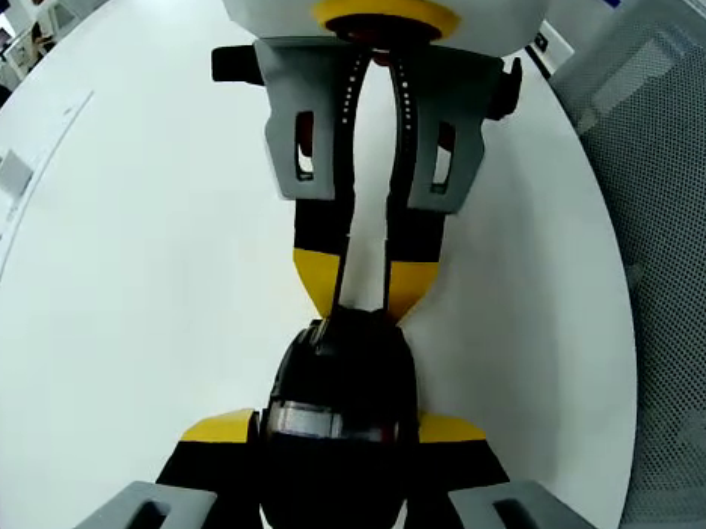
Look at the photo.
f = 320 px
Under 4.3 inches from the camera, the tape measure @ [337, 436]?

yes

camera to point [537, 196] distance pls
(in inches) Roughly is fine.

8 inches

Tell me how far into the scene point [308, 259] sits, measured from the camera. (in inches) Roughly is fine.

5 inches

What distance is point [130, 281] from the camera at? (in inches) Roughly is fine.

7 inches

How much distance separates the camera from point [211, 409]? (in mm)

153 millimetres

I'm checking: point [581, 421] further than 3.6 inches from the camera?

yes

